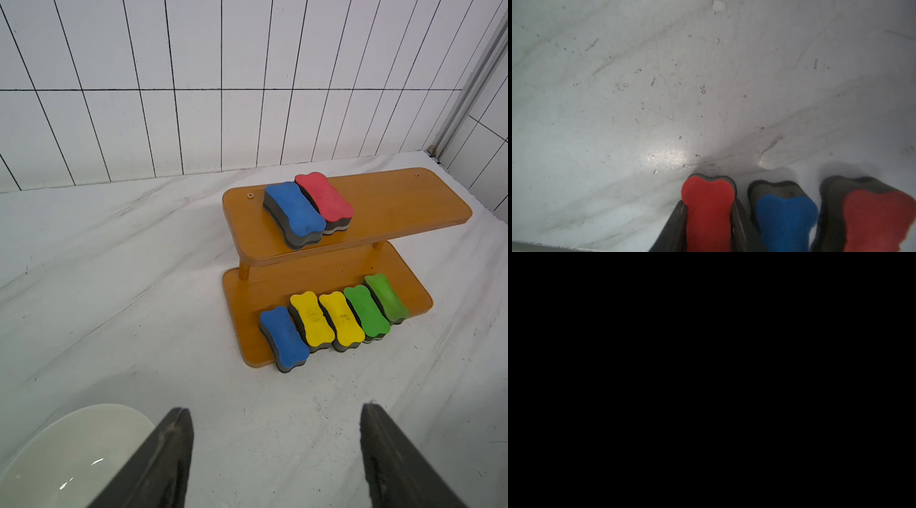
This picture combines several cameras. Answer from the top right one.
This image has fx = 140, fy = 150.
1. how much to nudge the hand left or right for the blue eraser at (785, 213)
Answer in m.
Right by 0.044 metres
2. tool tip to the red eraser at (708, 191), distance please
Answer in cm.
~1.5 centimetres
